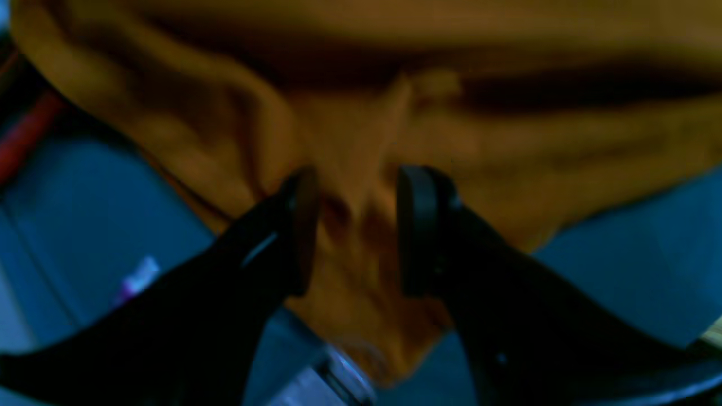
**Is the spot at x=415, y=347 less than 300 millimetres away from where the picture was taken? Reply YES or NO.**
YES

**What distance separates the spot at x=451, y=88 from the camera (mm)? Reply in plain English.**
The z-distance from the camera to the spot at x=451, y=88 is 189 millimetres.

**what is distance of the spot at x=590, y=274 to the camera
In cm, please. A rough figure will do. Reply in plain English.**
The depth of the spot at x=590, y=274 is 21 centimetres.

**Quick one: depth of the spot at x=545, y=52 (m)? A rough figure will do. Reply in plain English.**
The spot at x=545, y=52 appears at a camera distance of 0.18 metres.

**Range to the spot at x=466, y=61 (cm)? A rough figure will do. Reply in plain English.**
From the lens, the spot at x=466, y=61 is about 18 centimetres away.

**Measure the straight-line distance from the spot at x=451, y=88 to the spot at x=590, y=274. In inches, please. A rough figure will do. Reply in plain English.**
Between the spot at x=451, y=88 and the spot at x=590, y=274, the distance is 6 inches.

